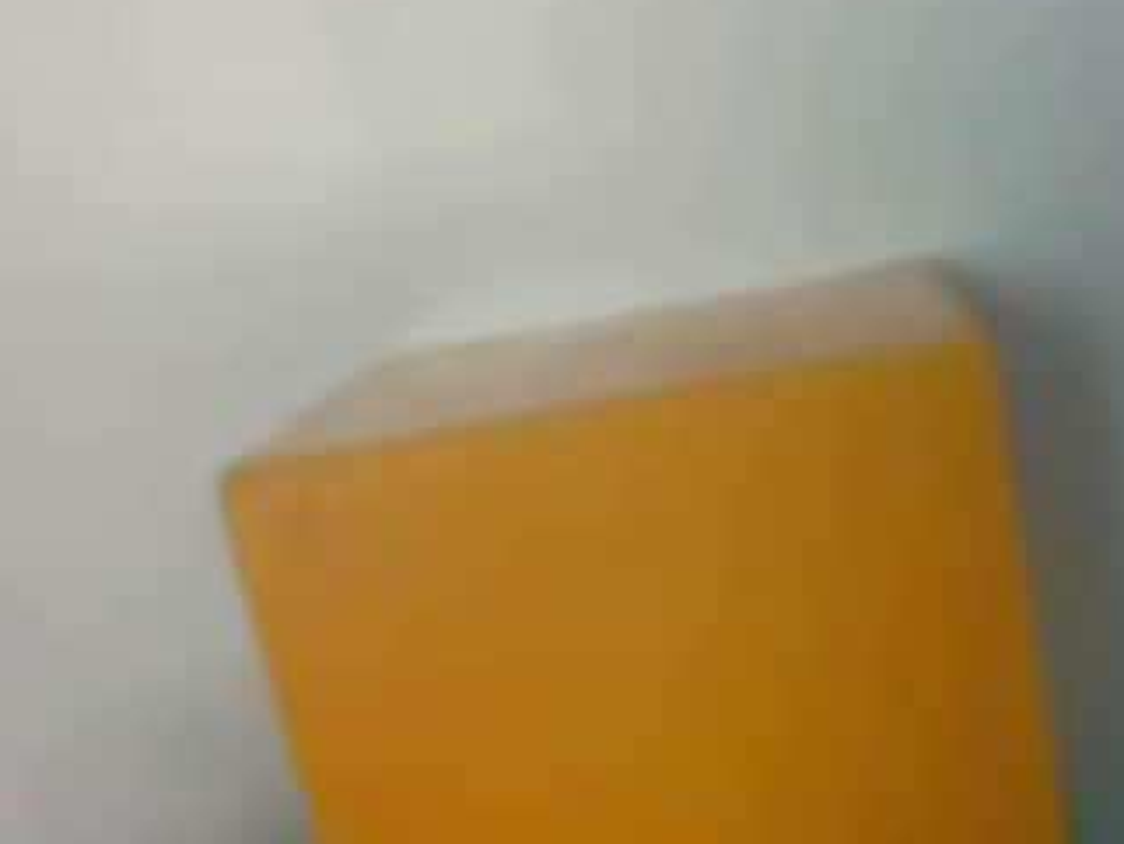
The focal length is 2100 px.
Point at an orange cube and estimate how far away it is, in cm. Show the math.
Pixel: (642, 607)
Edge pixels: (301, 782), (1029, 637)
Span in pixels = √((1029 - 301)² + (782 - 637)²) = 742 px
Physical span ≈ 4.0 cm
Distance = focal length · physical span / span in pixels = 2100 · 4.0 / 742 = 11.3 cm
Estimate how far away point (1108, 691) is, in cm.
16.2
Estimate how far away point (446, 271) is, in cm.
15.0
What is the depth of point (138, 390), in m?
0.15
